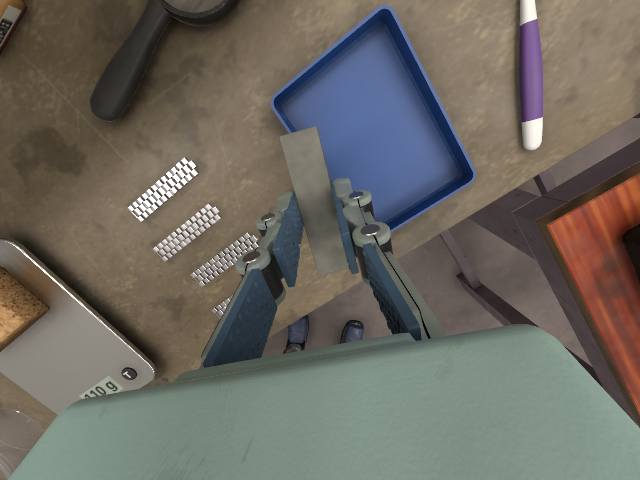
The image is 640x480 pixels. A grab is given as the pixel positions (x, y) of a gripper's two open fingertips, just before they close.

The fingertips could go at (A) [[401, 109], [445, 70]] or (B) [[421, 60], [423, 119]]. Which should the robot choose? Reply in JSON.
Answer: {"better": "A", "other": "finger_hits_object"}

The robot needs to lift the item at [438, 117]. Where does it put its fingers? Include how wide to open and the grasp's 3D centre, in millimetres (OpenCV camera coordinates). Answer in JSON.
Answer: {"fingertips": [[414, 111], [442, 91]], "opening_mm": 26, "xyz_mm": [90, -116, 220]}

